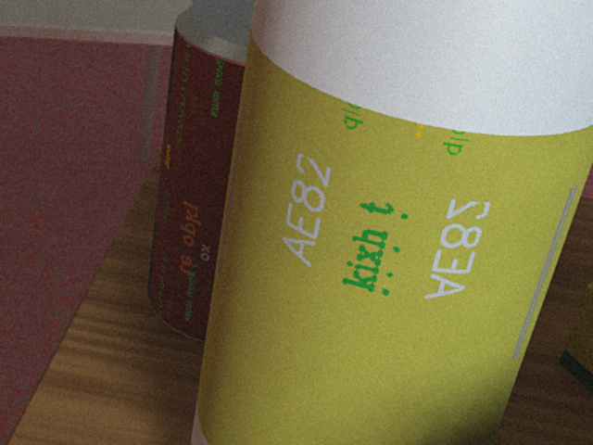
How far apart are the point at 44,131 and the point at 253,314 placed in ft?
7.090

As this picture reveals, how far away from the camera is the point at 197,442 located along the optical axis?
0.279m

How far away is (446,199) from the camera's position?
0.202 metres

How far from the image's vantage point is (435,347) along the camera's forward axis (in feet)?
0.731

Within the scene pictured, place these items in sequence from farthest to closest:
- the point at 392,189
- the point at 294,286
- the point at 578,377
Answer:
the point at 578,377 > the point at 294,286 > the point at 392,189

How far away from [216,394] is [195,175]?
99 millimetres

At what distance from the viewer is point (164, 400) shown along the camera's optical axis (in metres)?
0.340

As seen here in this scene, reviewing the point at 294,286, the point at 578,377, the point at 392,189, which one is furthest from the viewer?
the point at 578,377

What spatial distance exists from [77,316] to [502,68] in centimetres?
23.4

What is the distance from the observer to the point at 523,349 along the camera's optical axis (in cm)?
24.8

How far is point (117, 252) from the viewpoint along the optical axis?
16.41 inches

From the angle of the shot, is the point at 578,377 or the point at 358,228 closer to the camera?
the point at 358,228

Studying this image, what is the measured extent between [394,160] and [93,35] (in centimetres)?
154.1

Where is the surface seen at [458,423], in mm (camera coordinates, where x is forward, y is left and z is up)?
(240, -41, -50)

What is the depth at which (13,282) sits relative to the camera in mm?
1760

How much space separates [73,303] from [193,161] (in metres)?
1.457

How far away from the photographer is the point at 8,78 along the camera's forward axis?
2.527m

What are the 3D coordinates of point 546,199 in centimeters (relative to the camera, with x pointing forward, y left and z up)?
(21.2, -5.5, 0.5)

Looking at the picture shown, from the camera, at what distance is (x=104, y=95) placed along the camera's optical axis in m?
2.534

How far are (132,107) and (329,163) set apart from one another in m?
2.351

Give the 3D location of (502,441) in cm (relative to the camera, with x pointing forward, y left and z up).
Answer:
(35.1, -7.5, -8.0)
